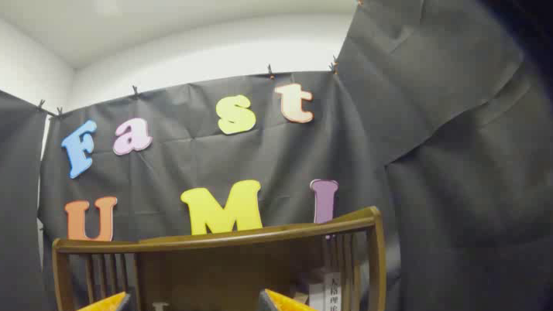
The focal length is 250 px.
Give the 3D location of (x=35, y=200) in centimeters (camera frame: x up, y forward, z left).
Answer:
(-20.5, 76.3, 114.5)

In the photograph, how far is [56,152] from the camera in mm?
940

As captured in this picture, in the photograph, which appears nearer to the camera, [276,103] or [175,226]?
[175,226]

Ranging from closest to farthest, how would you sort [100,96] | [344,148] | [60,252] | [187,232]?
[60,252] → [187,232] → [344,148] → [100,96]

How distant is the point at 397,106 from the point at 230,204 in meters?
0.841

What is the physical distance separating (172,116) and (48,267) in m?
1.058

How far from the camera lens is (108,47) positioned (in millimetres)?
1681

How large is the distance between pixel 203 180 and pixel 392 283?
0.955 meters

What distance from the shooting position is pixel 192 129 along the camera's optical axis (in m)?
1.051

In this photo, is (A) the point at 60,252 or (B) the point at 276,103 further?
(B) the point at 276,103

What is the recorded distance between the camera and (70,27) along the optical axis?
1298 mm

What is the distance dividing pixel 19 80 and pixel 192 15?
4.950ft

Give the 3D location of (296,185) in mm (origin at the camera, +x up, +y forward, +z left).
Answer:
(-133, 998, -81)

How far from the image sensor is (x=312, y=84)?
1230 millimetres

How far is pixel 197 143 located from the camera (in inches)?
40.24

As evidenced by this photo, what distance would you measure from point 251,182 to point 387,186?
60.4cm

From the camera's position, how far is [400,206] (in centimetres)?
93.5

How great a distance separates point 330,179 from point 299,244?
1.511 ft

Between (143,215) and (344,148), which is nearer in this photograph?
(143,215)

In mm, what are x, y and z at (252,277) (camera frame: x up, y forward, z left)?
(-367, 589, 45)

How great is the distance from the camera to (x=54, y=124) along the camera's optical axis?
39.95 inches

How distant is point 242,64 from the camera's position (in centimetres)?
157.1

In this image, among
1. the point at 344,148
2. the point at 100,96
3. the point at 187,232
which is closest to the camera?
the point at 187,232
